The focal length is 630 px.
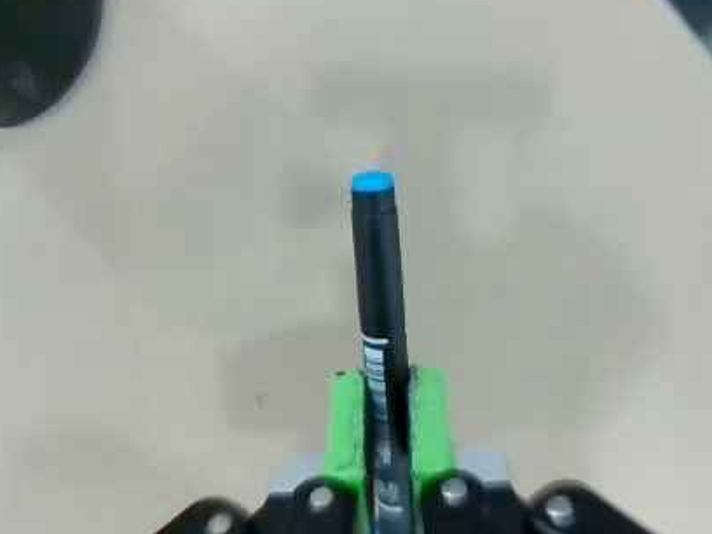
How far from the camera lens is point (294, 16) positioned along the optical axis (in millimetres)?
201

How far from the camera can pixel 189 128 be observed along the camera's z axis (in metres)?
0.21

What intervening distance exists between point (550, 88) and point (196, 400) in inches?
6.54

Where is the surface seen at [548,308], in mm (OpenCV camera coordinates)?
(67, 14, 214)

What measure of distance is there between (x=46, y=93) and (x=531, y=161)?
170mm

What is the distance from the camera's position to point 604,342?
21.6 centimetres

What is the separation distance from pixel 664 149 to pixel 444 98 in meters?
0.08

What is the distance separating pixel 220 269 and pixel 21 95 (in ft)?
0.30

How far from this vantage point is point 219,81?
0.672 ft

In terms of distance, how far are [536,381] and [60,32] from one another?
0.662ft

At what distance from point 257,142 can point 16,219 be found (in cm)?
9.7

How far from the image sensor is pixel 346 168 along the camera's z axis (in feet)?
0.69

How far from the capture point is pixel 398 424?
140mm

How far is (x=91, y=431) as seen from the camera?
0.22 metres

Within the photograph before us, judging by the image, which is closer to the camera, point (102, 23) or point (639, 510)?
point (102, 23)

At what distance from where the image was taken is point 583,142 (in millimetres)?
206

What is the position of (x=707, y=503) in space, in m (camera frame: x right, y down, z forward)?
(0.146, 0.099, 0.224)

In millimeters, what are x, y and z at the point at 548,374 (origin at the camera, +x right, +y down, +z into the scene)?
(69, 38, 217)

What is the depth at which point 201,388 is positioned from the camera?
0.22 metres

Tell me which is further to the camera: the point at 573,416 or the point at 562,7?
the point at 573,416
